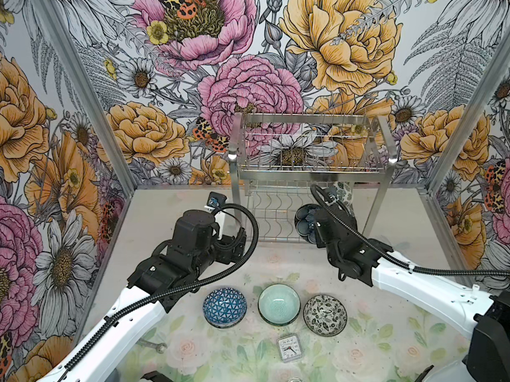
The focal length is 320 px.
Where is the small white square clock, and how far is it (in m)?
(290, 348), 0.826 m
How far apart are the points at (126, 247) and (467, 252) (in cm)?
115.4
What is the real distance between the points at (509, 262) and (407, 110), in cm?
54.6
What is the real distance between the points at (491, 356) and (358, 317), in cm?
48.2
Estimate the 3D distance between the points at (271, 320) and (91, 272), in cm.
60.0
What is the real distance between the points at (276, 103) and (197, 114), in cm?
26.1
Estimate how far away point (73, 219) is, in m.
0.91
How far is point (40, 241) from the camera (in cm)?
77.2
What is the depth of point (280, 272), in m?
1.00
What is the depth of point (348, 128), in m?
1.07
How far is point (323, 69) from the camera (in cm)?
92.7
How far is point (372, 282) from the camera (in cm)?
58.9
